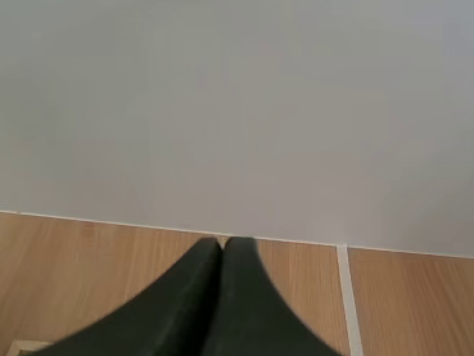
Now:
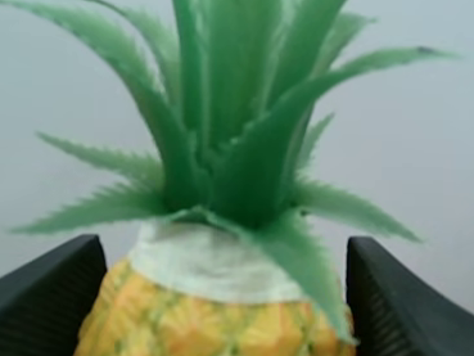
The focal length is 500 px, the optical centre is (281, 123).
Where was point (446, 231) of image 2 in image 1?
[458, 125]
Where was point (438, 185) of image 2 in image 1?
[461, 79]
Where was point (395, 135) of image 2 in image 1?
[430, 22]
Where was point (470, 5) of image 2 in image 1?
out of view
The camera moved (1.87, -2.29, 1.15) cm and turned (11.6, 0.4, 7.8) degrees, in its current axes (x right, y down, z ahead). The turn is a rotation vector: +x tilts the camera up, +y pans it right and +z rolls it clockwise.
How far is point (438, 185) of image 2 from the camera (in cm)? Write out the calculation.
In image 1: (461, 79)
Lens distortion: small
Corrected for the turn = (461, 79) rotated by (-11.6, -0.4, -7.8) degrees = (456, 156)
Disparity in y = 156 - 185 = -29 px
Pixels from centre = 156 - 123 = 33 px
Depth = (focal length * move down - pixels from centre * move ahead) / disparity = (500 * (-2.29) - 33 * 1.15) / (-29) = (-1145 - 37.95) / (-29) = -1182.95 / (-29) = 40.8 cm
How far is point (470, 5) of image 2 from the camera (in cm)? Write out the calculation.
In image 1: out of view, so can't triangulate
Depth: about 33.0 cm
